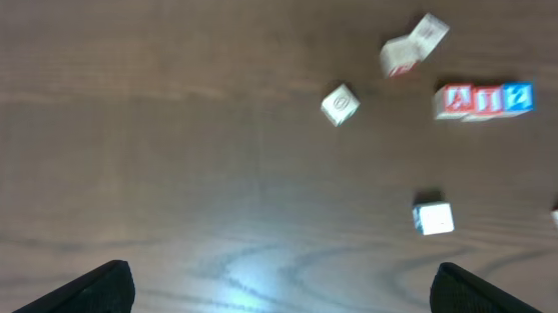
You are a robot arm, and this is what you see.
Is the block at 340,104 left or right of the gripper, and by how much?
Answer: Taken left-right from the claw, the block at 340,104 is located 2.7 inches to the right.
Is the cube at 453,97 left or right of the gripper, and by how much?
Answer: Taken left-right from the claw, the cube at 453,97 is located 7.5 inches to the right.
What's the approach distance from the fingertips to the block at 340,104?
Answer: In the pointing direction, the distance still to close between the jaws and the block at 340,104 is 11.4 inches.
How much more forward travel do the fingers need to be level with the cube at 453,97?
Answer: The along-axis distance from the fingertips to the cube at 453,97 works out to 11.0 inches.
